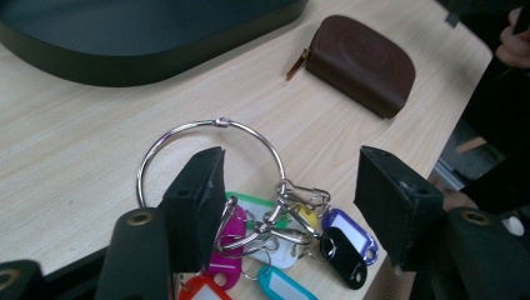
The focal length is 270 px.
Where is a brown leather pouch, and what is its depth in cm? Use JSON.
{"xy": [351, 58], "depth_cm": 24.8}
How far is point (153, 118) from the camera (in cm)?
18.2
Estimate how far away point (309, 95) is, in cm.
24.4
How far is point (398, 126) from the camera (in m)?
0.269
